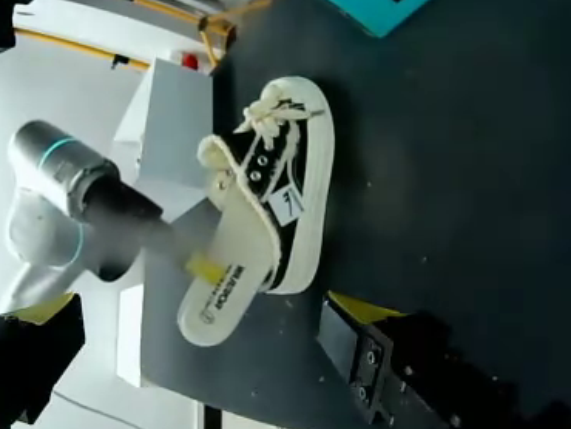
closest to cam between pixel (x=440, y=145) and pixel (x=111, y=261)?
pixel (x=440, y=145)

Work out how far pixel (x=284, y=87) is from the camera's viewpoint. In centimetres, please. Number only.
36.1

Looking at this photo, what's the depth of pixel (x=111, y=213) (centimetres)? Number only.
33.7

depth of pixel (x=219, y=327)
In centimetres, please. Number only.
31.7

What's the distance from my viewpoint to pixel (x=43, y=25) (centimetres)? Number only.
155.8

